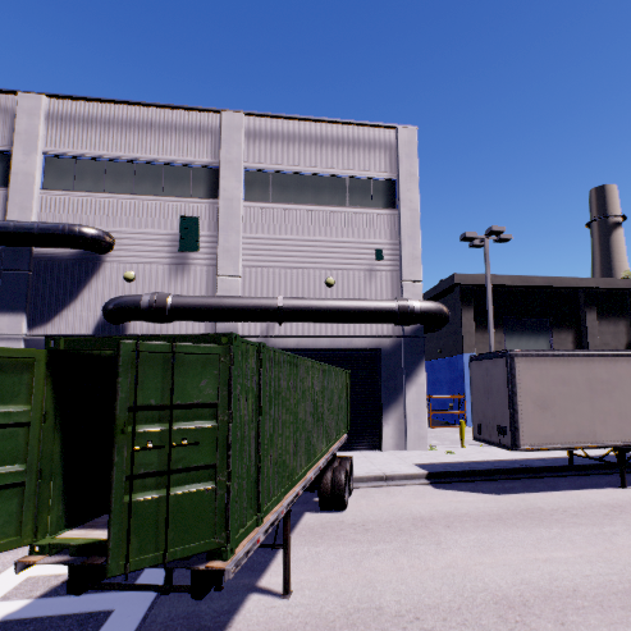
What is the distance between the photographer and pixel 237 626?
5296 millimetres

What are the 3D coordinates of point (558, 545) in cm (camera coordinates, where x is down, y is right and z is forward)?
(441, 466, 727)

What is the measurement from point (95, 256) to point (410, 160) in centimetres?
1432

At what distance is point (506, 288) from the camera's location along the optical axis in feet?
97.9

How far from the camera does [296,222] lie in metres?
18.5

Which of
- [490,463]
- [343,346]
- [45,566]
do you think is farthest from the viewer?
[343,346]

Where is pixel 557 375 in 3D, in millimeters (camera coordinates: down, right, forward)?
(1729, 6982, 11160)

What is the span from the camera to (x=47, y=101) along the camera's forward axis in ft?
61.0

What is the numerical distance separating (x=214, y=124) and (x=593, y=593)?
2024cm

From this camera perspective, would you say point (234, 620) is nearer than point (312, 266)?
Yes

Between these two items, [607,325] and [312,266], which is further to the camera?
[607,325]

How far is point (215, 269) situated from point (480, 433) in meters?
12.3

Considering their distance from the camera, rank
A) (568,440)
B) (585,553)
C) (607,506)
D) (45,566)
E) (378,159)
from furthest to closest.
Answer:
1. (378,159)
2. (568,440)
3. (607,506)
4. (45,566)
5. (585,553)

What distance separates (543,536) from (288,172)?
16703 mm

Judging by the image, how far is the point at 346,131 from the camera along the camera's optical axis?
19.5 metres

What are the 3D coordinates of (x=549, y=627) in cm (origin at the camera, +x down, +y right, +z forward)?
(399, 300, 482)

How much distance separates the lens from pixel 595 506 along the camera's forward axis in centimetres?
951

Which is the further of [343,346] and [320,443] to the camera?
[343,346]

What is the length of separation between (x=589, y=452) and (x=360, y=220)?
1374 cm

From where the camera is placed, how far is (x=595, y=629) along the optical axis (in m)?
4.73

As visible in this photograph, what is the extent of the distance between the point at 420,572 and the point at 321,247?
14.1 m

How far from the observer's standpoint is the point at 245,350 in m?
4.64

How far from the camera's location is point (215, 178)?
61.4ft
